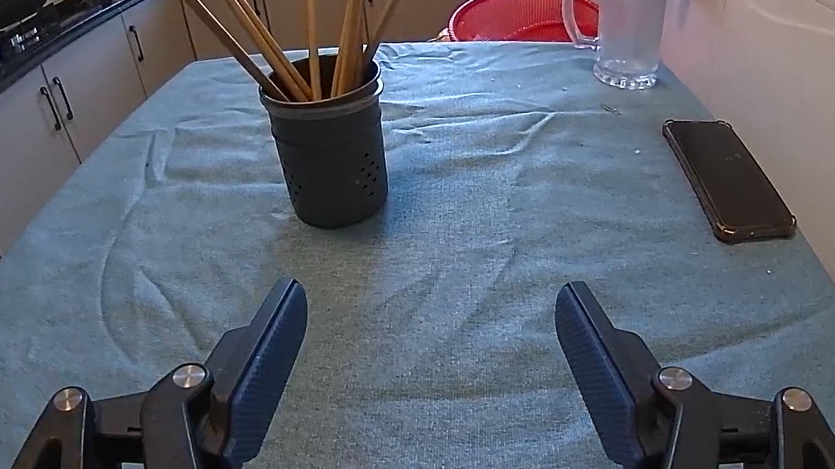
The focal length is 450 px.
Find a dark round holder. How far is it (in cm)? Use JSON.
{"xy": [329, 143], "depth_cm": 27.4}
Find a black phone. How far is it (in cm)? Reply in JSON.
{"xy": [737, 196], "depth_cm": 29.9}
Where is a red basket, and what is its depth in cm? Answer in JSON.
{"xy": [521, 14], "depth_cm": 97.6}
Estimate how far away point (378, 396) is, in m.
0.207
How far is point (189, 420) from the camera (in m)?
0.061
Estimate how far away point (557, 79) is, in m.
0.501
